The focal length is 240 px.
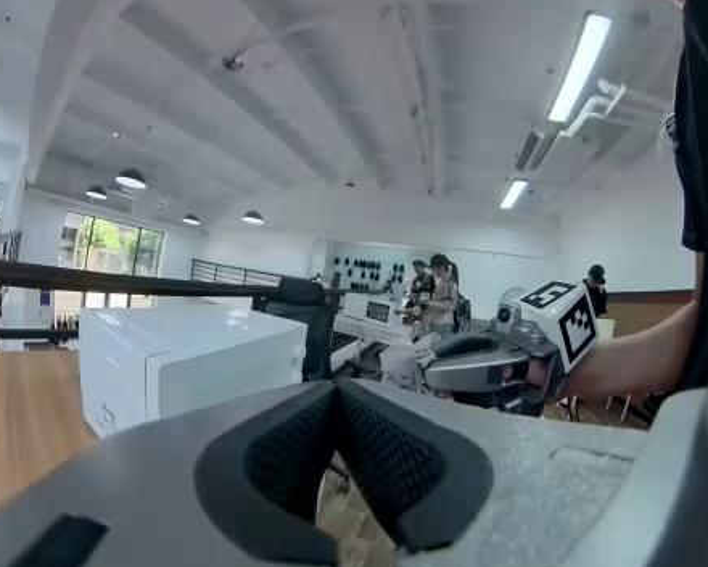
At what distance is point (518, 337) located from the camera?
0.230 metres

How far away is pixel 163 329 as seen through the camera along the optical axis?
0.380 m

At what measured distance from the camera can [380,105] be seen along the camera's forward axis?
286.6 cm

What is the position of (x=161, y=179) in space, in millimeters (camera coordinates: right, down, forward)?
(-5080, -2645, 4972)

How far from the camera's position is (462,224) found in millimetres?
5181

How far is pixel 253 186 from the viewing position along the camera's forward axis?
5784 mm

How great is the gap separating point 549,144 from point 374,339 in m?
2.759

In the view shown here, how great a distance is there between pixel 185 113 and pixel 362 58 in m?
3.338

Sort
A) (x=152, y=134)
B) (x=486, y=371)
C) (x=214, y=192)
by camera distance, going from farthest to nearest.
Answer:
1. (x=214, y=192)
2. (x=152, y=134)
3. (x=486, y=371)

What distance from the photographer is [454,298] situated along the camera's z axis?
1.773 m

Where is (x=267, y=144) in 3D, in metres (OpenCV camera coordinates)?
(-1.717, -2.779, 4.218)

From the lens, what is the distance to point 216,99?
2821 millimetres

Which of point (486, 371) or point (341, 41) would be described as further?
point (341, 41)

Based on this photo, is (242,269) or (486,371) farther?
(242,269)

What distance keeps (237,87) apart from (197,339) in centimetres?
395.9

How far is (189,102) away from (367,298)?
13.774 feet

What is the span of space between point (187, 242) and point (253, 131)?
394.2cm

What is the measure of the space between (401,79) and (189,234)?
6.465 metres

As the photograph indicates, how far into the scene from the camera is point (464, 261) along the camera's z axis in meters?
5.195

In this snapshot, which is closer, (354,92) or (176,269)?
(354,92)

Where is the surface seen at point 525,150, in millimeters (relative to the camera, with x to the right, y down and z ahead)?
(2033, -1486, 2284)

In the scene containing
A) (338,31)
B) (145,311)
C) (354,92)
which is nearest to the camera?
(145,311)

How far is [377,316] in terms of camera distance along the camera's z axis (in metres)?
2.346
